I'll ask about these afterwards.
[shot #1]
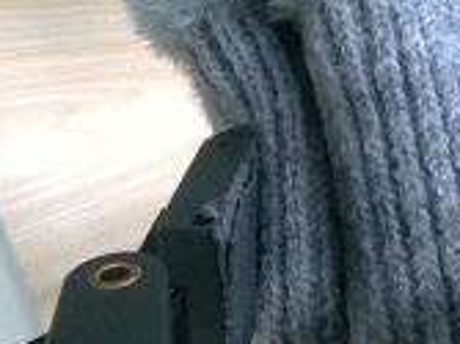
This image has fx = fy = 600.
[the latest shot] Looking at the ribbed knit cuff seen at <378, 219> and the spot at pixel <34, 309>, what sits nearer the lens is the ribbed knit cuff seen at <378, 219>.
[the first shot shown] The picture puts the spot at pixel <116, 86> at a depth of 322 millimeters.
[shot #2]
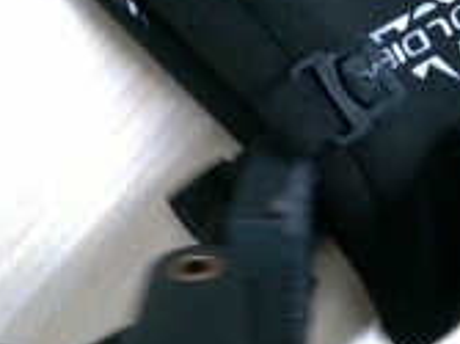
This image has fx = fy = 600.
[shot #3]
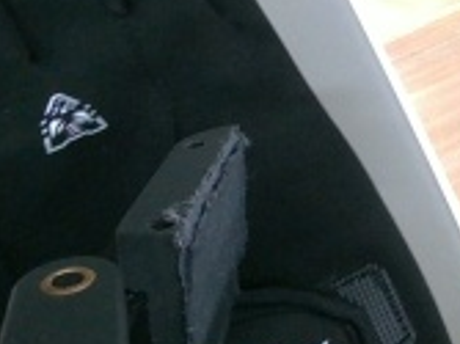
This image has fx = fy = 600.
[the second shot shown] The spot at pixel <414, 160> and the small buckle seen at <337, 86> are 17 millimeters apart.
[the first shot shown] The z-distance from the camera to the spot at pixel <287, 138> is 95 millimeters.
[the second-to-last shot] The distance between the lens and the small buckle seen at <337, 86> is 91 millimeters.
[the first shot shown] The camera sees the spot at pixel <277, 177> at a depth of 94 millimeters.
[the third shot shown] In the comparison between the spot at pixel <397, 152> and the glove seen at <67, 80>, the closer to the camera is the glove seen at <67, 80>.
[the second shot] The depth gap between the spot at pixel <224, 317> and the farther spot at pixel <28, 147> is 46 millimeters.
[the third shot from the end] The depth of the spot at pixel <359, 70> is 86 millimeters.
